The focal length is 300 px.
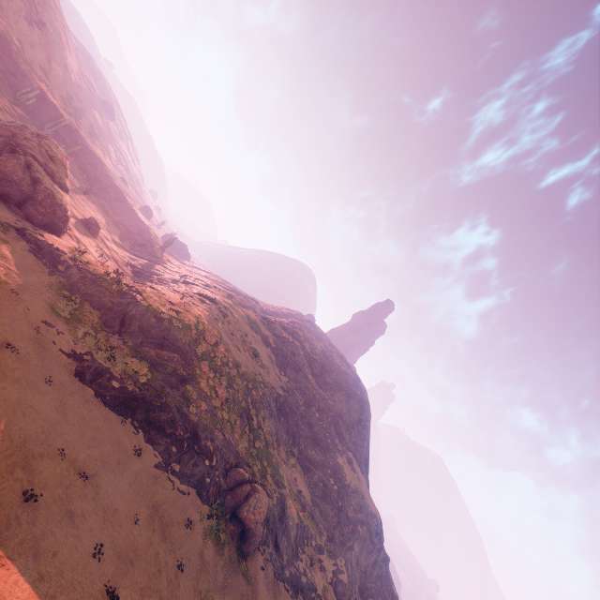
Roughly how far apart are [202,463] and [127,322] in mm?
11846

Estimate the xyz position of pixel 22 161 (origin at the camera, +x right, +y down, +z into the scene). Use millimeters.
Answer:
(-21585, -10774, 23375)

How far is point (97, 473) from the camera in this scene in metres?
14.8

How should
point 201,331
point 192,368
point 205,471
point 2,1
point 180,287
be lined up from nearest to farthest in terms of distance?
1. point 205,471
2. point 192,368
3. point 201,331
4. point 180,287
5. point 2,1

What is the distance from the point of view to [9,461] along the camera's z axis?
36.6 feet

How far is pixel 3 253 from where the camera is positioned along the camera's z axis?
18.0 meters

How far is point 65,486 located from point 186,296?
79.3ft

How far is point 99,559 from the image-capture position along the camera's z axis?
11945 mm

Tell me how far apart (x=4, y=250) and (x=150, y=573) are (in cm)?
1960

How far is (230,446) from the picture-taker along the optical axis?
2517 cm

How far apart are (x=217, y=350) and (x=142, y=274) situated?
929 inches

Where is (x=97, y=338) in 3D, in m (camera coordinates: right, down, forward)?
(-13.47, 2.58, 19.91)

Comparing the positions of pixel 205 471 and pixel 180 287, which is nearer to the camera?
pixel 205 471

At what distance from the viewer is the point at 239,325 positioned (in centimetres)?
4266

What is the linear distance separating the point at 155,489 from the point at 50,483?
702 cm

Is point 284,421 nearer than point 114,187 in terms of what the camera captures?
Yes

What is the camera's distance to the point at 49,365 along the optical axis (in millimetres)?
16031

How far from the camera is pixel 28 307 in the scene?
54.8 feet

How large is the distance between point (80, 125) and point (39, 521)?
80.6 m

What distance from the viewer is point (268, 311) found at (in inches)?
2761

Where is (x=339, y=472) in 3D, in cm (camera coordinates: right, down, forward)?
(581, 2507, 4372)

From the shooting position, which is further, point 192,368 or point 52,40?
point 52,40

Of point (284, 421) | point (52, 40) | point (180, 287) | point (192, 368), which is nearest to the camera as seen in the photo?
point (192, 368)
